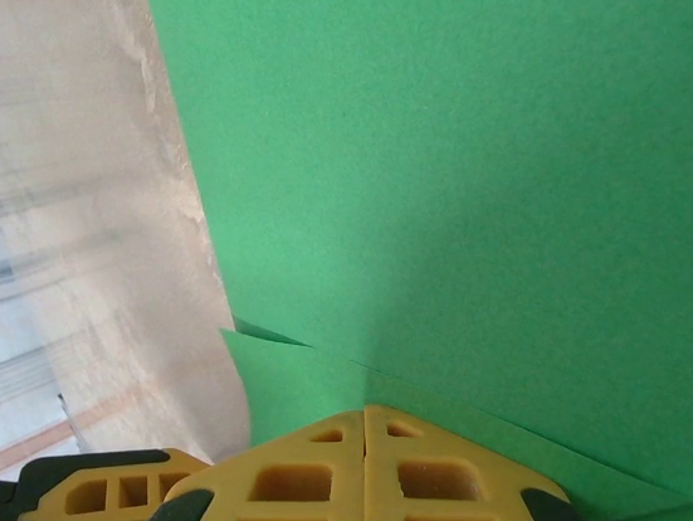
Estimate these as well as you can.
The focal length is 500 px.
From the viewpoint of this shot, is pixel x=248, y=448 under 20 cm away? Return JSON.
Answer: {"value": true}
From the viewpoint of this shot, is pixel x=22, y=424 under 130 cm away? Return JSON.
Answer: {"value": true}
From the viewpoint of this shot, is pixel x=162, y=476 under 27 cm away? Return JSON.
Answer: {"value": true}
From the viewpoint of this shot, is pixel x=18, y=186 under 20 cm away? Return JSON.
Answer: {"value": false}
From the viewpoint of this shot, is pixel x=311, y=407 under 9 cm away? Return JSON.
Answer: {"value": false}
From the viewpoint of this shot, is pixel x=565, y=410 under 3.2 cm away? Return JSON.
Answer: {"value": false}
